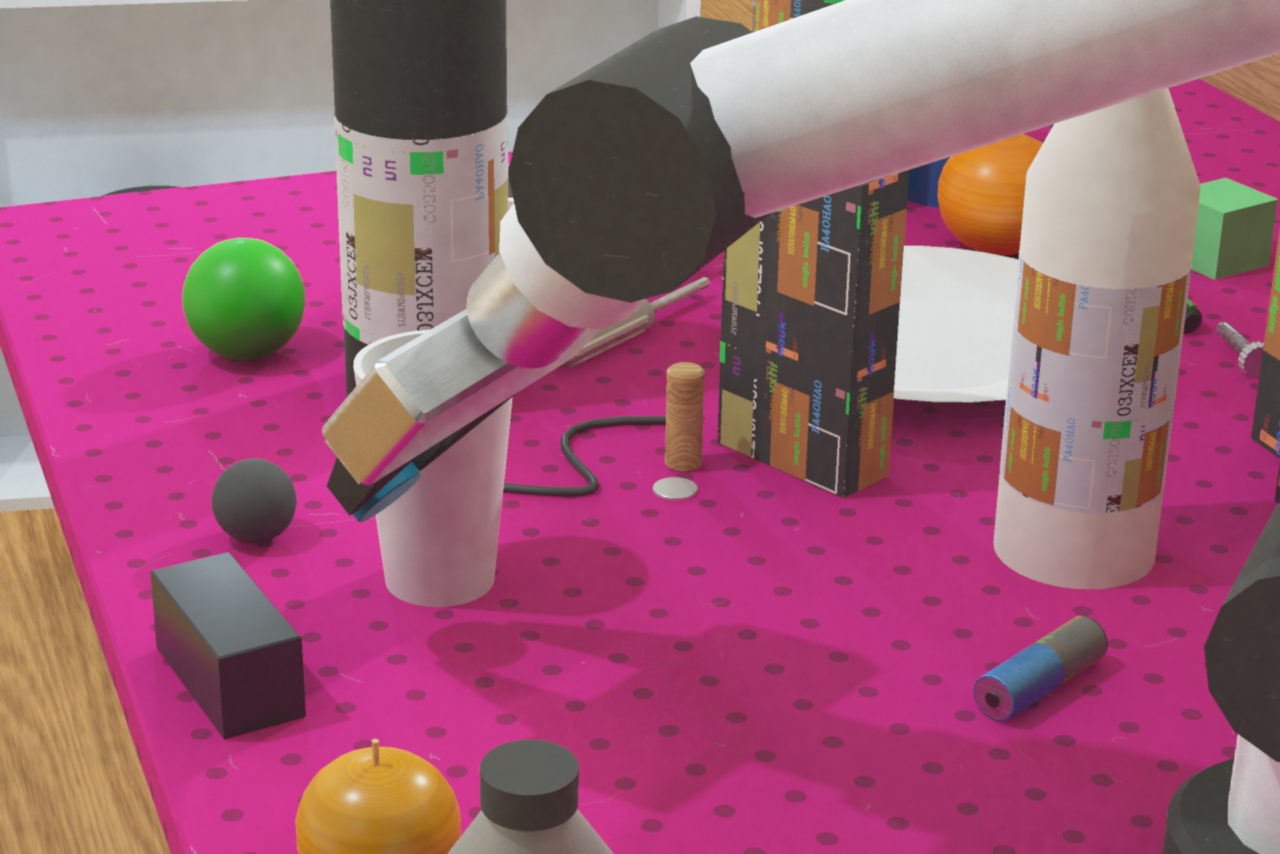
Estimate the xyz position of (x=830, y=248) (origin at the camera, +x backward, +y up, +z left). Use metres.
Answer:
(-1.155, 0.085, -0.090)

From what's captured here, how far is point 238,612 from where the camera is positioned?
101.4cm

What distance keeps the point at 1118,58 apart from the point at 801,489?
0.478m

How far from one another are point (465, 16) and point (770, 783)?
16.70 inches

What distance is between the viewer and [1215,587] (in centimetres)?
112.6

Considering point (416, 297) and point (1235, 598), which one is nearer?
point (1235, 598)

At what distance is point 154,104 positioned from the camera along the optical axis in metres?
2.972

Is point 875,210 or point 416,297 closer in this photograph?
point 875,210

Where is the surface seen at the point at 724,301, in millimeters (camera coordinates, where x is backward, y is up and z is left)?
(-1218, 63, -42)

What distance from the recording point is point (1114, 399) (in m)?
1.081

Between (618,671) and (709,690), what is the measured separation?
0.042 meters

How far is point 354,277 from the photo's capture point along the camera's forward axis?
1.252 metres

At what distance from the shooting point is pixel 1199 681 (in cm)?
105.2

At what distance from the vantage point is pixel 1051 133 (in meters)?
1.069

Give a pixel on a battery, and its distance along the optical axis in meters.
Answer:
[1040, 668], 1.024 meters

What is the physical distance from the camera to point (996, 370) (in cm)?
133.1

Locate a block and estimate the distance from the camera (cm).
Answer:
(1232, 229), 145.6 cm

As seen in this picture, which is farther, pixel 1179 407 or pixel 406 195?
pixel 1179 407

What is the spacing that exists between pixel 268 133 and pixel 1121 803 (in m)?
2.206
